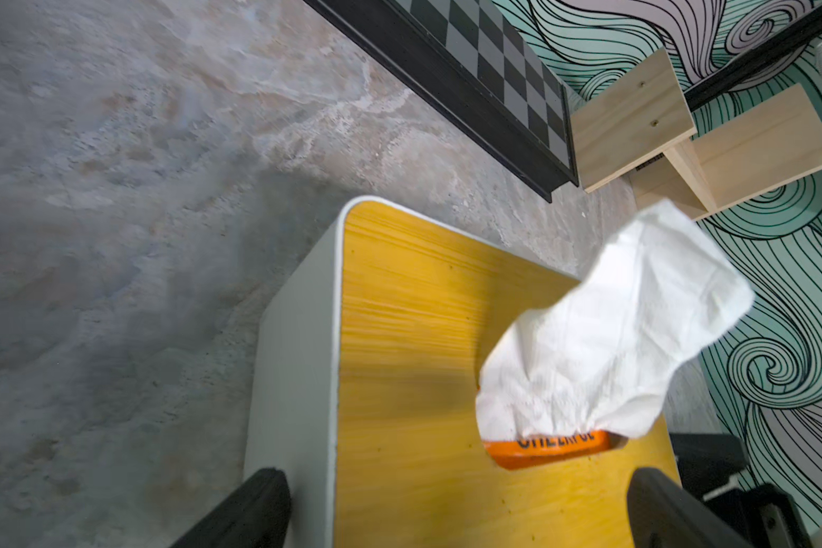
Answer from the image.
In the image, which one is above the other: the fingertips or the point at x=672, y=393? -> the point at x=672, y=393
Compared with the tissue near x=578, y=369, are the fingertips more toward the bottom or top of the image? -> bottom
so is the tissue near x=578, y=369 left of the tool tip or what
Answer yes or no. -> no
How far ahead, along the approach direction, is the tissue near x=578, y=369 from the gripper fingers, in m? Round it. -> ~0.03m
